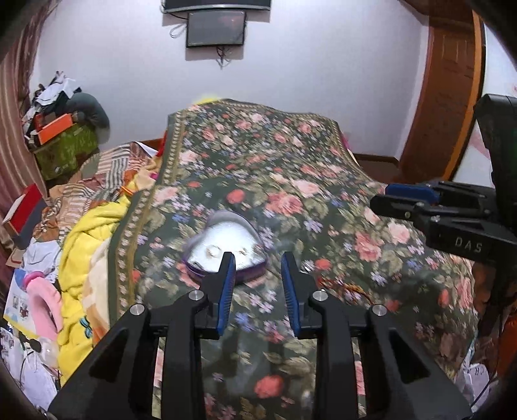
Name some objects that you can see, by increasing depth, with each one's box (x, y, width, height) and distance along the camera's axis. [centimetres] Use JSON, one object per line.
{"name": "ring", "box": [206, 245, 16, 13], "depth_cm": 23.0}
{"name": "ring", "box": [252, 244, 12, 13], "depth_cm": 23.1}
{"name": "purple heart-shaped box", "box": [182, 210, 85, 74], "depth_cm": 25.5}

